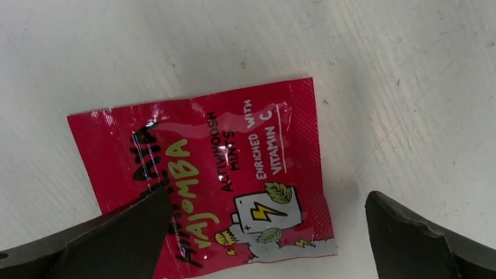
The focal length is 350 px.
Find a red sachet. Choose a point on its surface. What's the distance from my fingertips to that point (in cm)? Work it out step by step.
Where the fingertips would meet: pixel (267, 199), depth ≈ 14.9 cm
Red sachet: pixel (233, 155), depth ≈ 14.8 cm
Ahead = object depth - fingertip depth = 14.8 - 14.9 = -0.1 cm
Right of the fingertips ≈ -1.4 cm
Down from the fingertips ≈ -1.9 cm
Total distance = √(ahead² + right² + down²) = √((-0.1)² + (-1.4)² + (-1.9)²) = 2.4 cm
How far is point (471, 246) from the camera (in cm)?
8.6
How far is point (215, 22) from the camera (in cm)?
13.5
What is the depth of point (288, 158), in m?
0.148
